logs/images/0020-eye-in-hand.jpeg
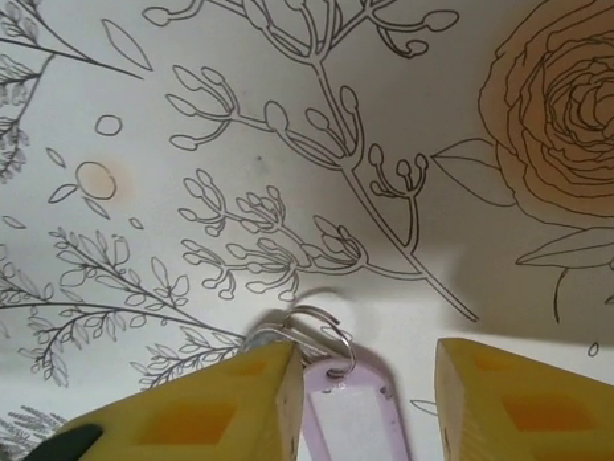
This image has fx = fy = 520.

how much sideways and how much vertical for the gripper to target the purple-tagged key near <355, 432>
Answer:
Translate 0.3 cm to the left and 3.5 cm down.
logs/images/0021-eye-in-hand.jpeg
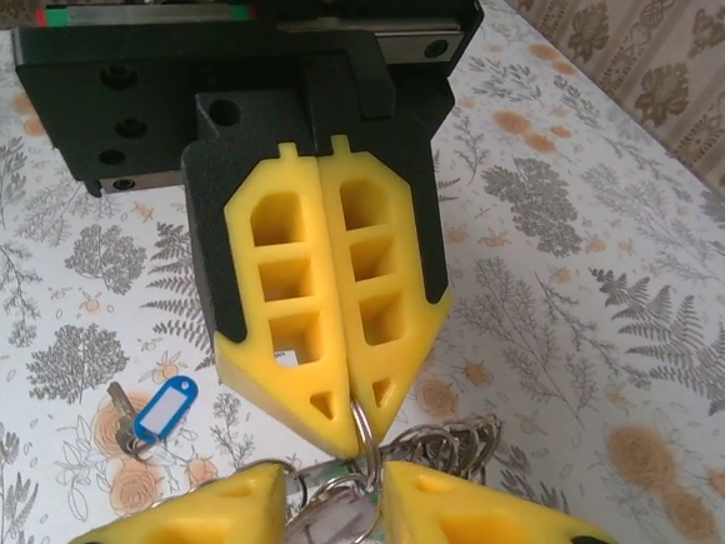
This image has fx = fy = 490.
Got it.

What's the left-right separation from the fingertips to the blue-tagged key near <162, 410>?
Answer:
It's 10.6 cm to the left.
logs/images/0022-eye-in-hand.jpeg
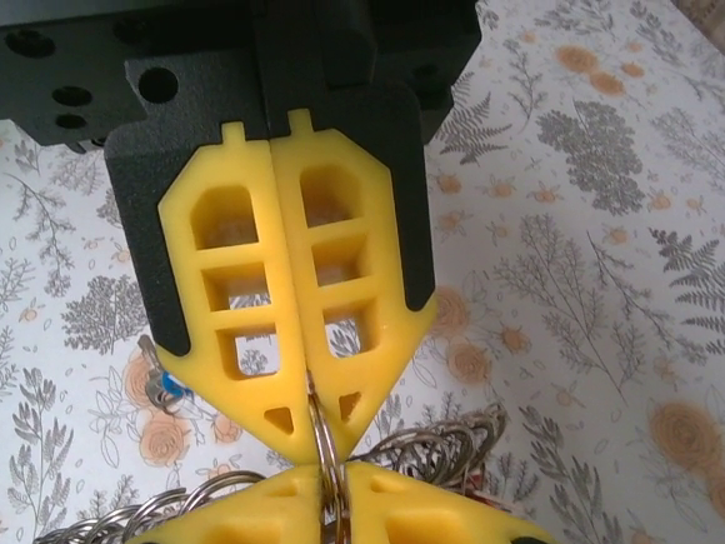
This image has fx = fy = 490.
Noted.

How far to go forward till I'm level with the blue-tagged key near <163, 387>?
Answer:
About 18.6 cm.
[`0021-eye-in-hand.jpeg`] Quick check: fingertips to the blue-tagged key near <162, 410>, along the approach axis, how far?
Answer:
I'd say 18.2 cm.
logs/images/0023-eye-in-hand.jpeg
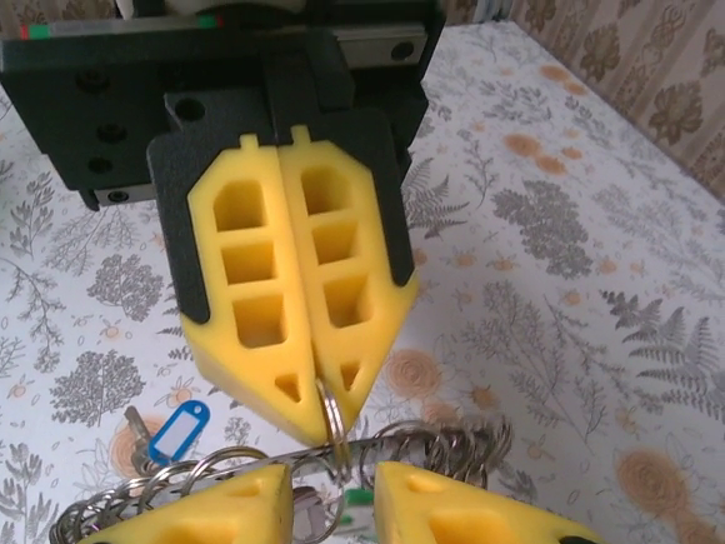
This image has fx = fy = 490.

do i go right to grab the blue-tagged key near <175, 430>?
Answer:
Nope
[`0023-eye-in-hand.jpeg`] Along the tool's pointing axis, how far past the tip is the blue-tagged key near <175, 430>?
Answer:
The blue-tagged key near <175, 430>: 18.8 cm.
